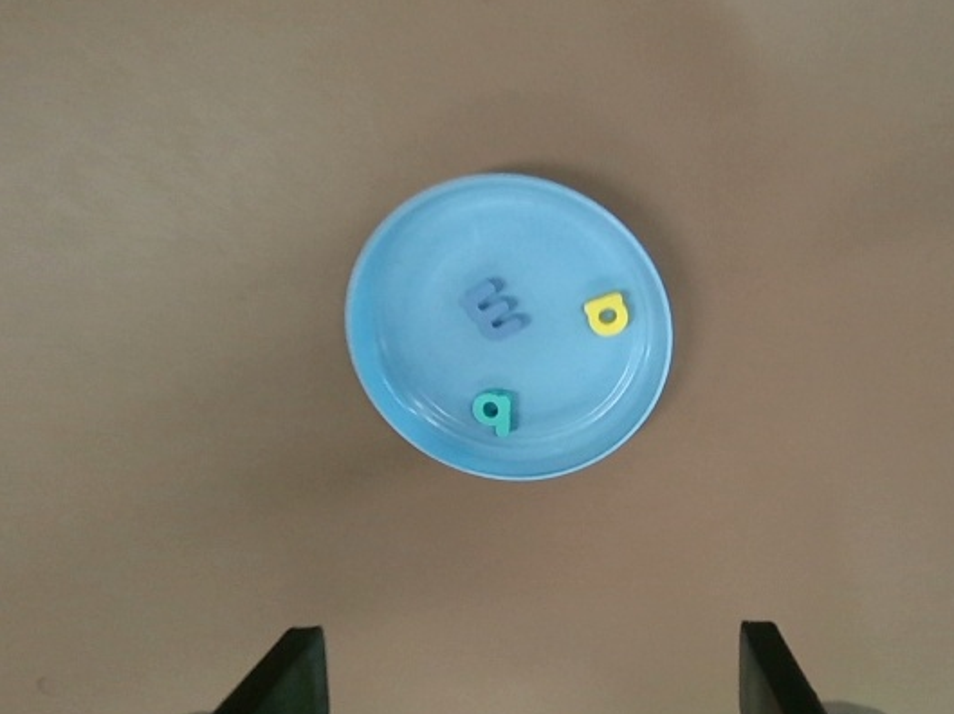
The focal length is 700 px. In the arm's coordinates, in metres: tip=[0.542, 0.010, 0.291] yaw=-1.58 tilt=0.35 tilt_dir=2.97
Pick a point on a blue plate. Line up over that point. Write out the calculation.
Blue plate: pixel (509, 314)
Spot straight below the gripper: (589, 274)
Offset right in the picture ~ -0.051 m
Offset up in the picture ~ -0.026 m
Picture right, in the arm's axes = (cos(yaw), sin(yaw)) = (cos(-1.58), sin(-1.58)) = (-0.009, -1.000)
Picture up, in the arm's axes = (-sin(yaw), cos(yaw)) = (1.000, -0.009)
Move = offset right * picture right + offset up * picture up = -0.051 * (-0.009, -1.000) + (-0.026) * (1.000, -0.009) = (-0.026, 0.051) m
Target = tip + move = (0.542, 0.010) + (-0.026, 0.051) = (0.516, 0.061) m
Distance to move = sqrt((-0.026)**2 + 0.051**2) = 0.057 m
Lined up already (within 0.02 m)? 0.057 >= 0.02, so no
